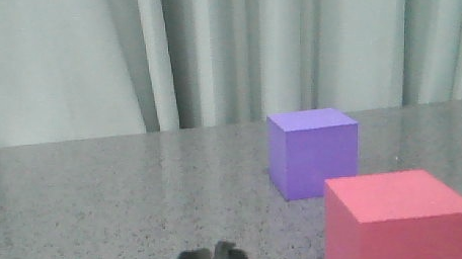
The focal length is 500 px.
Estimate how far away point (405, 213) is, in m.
0.241
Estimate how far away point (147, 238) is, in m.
0.367
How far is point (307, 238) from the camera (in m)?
0.347
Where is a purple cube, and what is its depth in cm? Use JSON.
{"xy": [312, 144], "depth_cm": 39.7}
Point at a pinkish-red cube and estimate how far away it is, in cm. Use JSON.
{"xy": [402, 233], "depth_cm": 24.0}
